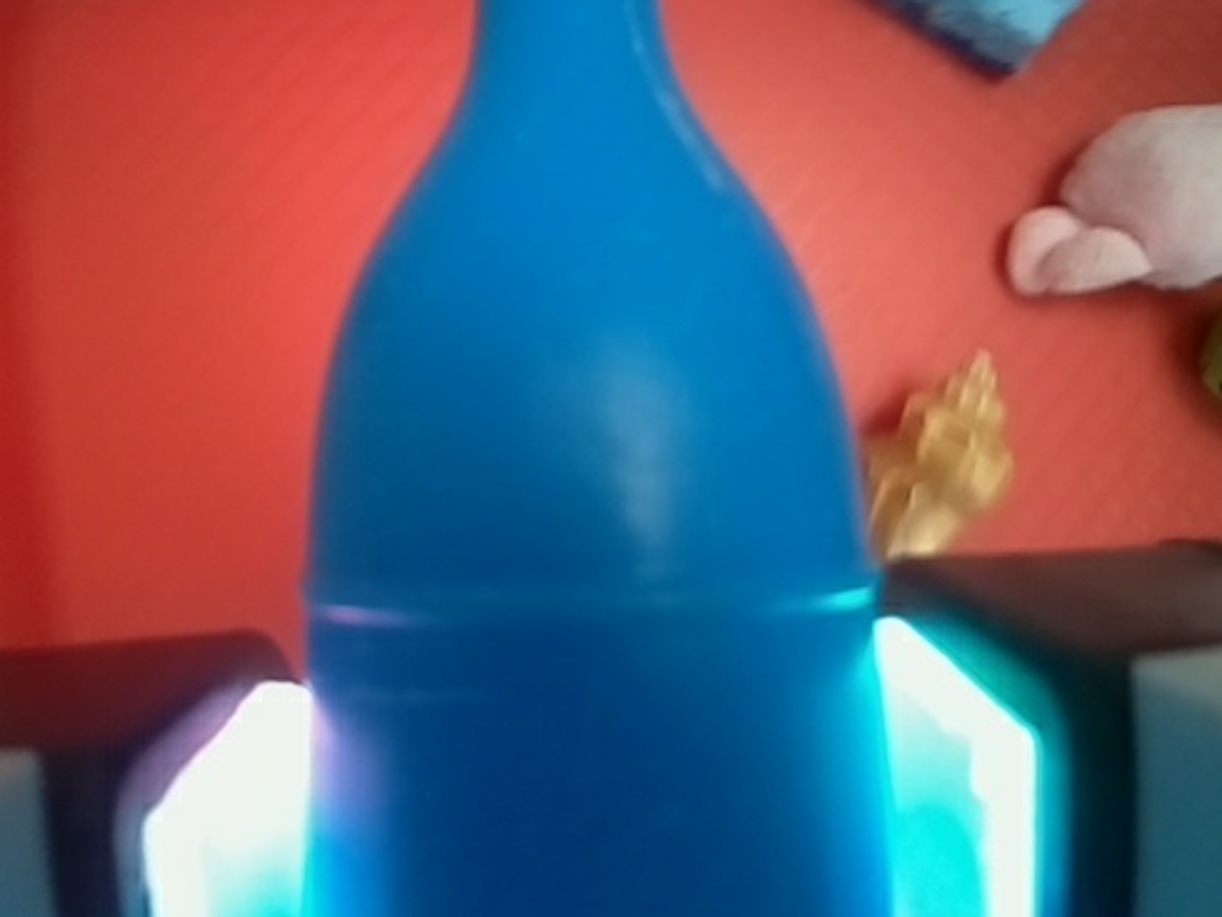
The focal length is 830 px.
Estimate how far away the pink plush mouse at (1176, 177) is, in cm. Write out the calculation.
Actual size ~ 3.7 cm
Endpoints: (1149, 112), (1219, 276)
Apparent size = sqrt((1219 - 1149)**2 + (276 - 112)**2) = 178 px
Distance from the camera = focal length * actual size / apparent size = 830 * 3.7 / 178 = 17.3 cm
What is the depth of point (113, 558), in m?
0.173
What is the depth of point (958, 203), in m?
0.187
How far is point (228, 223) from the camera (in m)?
0.175
